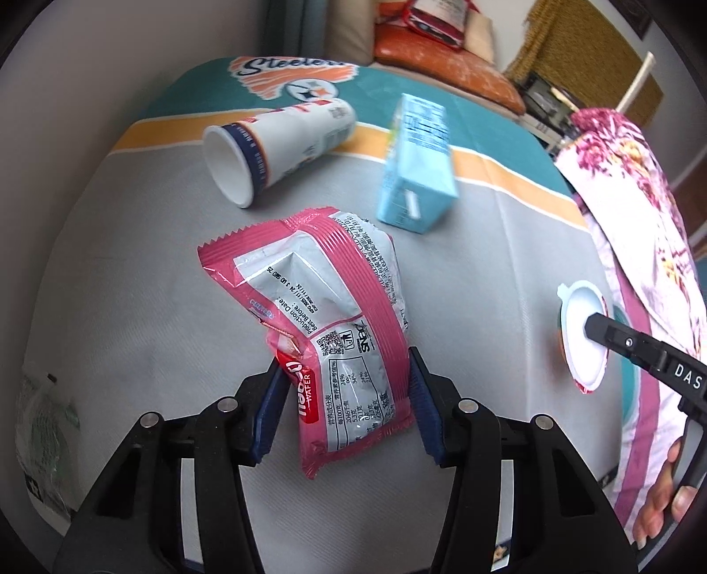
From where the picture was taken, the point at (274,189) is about 0.179 m away.
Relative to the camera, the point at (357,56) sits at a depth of 0.646 m.
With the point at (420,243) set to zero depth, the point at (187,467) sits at -0.075 m.
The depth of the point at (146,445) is 0.051 m.
